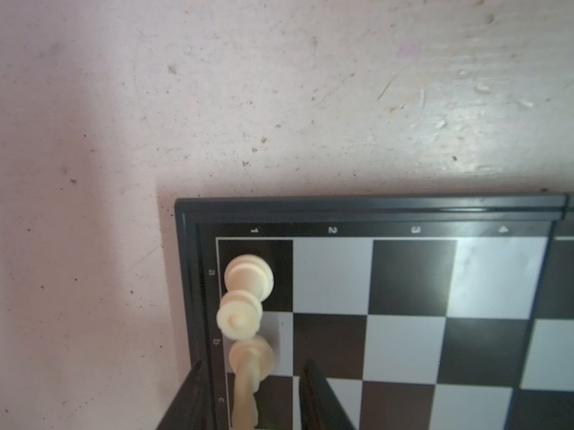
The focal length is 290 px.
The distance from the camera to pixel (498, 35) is 108 millimeters.
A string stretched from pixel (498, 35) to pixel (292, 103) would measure 72 millimeters.
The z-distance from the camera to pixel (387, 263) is 106 millimeters.
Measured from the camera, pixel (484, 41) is 109 millimeters away.
